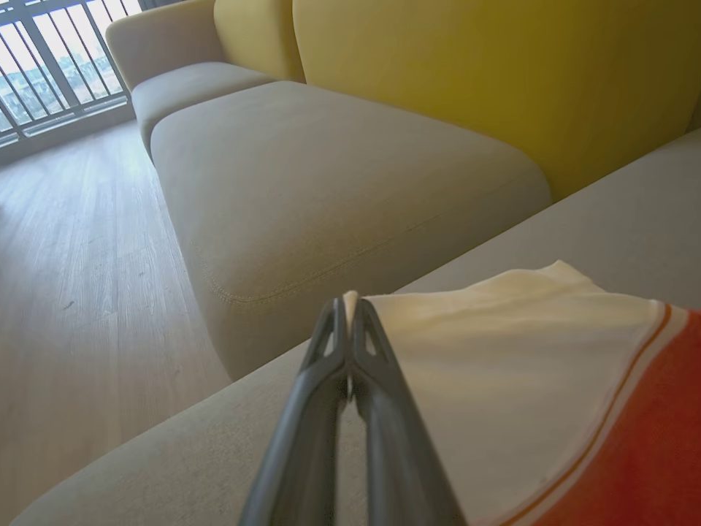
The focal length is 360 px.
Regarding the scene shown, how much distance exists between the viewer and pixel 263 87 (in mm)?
1181

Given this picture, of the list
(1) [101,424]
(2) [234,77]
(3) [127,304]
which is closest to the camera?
(1) [101,424]

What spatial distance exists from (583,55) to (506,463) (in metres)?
0.563

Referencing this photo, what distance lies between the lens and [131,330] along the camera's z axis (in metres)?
0.971

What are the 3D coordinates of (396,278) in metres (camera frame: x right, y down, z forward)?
(0.061, 0.021, 0.474)

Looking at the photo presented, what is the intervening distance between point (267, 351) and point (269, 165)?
0.355 m

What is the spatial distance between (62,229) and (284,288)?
5.368 ft

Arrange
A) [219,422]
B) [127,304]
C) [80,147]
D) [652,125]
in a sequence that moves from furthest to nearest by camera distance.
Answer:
[80,147] → [127,304] → [652,125] → [219,422]

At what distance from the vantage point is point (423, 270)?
48.6 cm

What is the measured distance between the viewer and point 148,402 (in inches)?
31.02

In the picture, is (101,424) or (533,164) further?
(101,424)

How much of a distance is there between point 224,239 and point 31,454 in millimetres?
718

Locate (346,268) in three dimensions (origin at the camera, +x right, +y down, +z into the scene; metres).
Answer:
(-0.005, 0.007, 0.456)

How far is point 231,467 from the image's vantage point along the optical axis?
0.239 metres

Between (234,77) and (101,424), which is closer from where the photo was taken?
(101,424)

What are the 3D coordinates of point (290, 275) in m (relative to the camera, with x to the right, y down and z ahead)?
(-0.074, 0.016, 0.443)

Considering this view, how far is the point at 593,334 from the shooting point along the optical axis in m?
0.238

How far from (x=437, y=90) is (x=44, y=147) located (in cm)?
339.0

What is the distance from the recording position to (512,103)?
61.7 centimetres

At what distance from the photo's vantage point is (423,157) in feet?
1.859

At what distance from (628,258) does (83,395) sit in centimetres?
106.8

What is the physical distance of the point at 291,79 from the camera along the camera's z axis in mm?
1427

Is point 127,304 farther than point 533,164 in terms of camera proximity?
Yes
